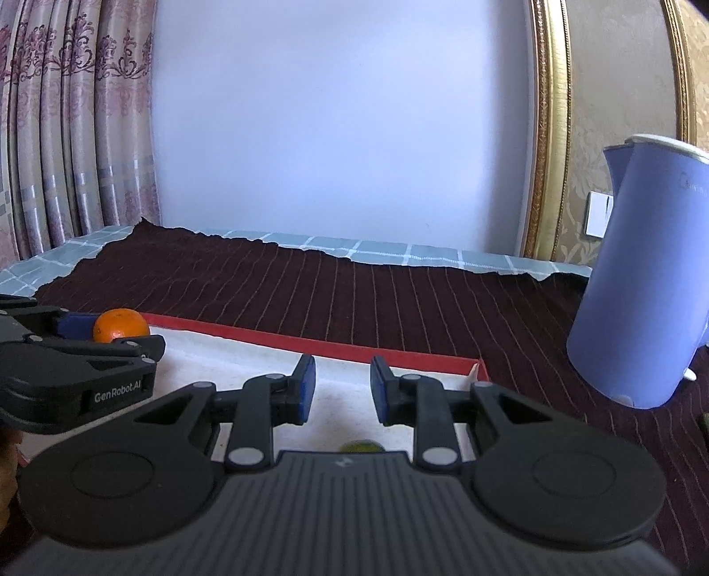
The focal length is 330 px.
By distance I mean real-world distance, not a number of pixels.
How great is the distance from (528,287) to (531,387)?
21.2cm

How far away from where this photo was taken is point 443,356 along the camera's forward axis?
234mm

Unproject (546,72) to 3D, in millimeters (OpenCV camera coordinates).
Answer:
(389, -399, 448)

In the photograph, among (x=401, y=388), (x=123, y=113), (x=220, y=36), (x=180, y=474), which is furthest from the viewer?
(x=123, y=113)

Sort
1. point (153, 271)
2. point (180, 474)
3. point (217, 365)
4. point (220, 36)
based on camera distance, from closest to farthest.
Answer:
point (180, 474) → point (217, 365) → point (153, 271) → point (220, 36)

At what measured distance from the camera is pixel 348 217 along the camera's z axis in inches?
33.71

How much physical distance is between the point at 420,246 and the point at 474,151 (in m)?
0.301

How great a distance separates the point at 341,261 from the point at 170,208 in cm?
90.6

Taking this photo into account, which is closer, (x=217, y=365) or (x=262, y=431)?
(x=262, y=431)

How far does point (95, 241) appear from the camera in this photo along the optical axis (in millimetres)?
631

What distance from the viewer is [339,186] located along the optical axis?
83.2 cm

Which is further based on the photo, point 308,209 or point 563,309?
point 308,209

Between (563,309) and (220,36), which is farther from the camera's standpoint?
(220,36)

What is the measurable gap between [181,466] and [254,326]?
29.0cm

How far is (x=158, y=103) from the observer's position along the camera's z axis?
0.941 m

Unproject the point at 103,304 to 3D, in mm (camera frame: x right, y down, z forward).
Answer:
(-324, 32, 360)

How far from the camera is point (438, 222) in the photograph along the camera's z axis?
77.1cm

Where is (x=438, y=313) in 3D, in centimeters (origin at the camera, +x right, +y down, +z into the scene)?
(10.7, 3.7, 35.9)

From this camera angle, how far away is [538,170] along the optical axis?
1.758 feet

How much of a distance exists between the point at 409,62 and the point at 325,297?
61.3 cm

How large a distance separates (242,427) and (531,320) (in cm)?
36.8

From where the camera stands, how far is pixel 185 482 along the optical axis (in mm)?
45

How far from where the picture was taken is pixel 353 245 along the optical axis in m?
0.574
